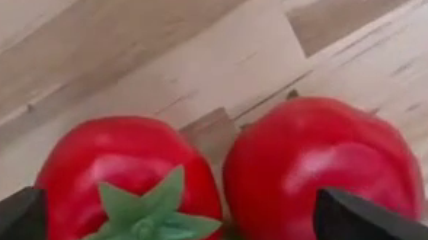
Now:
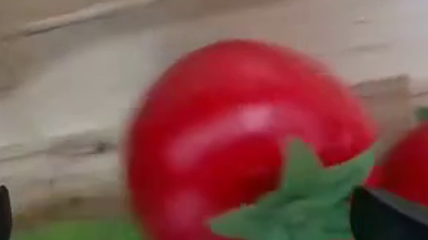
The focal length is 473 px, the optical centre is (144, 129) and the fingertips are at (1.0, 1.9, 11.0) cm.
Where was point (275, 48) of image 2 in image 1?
[114, 119]
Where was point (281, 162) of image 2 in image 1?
[103, 202]
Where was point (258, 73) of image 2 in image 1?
[100, 142]
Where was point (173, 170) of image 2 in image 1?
[57, 225]
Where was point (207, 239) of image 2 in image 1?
out of view
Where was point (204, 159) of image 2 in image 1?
[71, 211]
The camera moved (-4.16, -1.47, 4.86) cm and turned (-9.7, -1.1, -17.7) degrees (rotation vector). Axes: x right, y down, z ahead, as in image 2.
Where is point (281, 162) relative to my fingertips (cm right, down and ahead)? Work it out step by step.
Match in image 1: (103, 202)
Lens distortion: small
With the camera's turn undone = (103, 202) rotated by (9.7, 1.1, 17.7) degrees = (105, 108)
Shift in x = 105 - 281 = -176 px
Pixels from centre = 105 - 144 = -39 px
Depth = (focal length * move right - pixels from centre * move ahead) / shift = (473 * (-4.16) - (-39) * 4.86) / (-176) = (-1967.68 - (-189.54)) / (-176) = -1778.14 / (-176) = 10.1 cm
Right of the camera = (x - centre x) * depth / focal length = (281 - 144) * 10.1 / 473 = 2.9 cm
Down from the camera = (y - centre y) * depth / focal length = (162 - 129) * 10.1 / 473 = 0.7 cm
From the fingertips = (right, down, depth) - fingertips = (2.9, 0.7, 10.1) - (1.0, 1.9, 11.0) = (1.9, -1.2, -0.9) cm
Between the fingers? maybe
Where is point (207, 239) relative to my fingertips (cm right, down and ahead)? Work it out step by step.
Match in image 1: out of view, so can't triangulate
Depth ≈ 11.8 cm
Right of the camera = (x - centre x) * depth / focal length = (207 - 144) * 11.8 / 473 = 1.6 cm
Down from the camera = (y - centre y) * depth / focal length = (239 - 129) * 11.8 / 473 = 2.7 cm
From the fingertips = (right, down, depth) - fingertips = (1.6, 2.7, 11.8) - (1.0, 1.9, 11.0) = (0.6, 0.8, 0.8) cm
Between the fingers? maybe
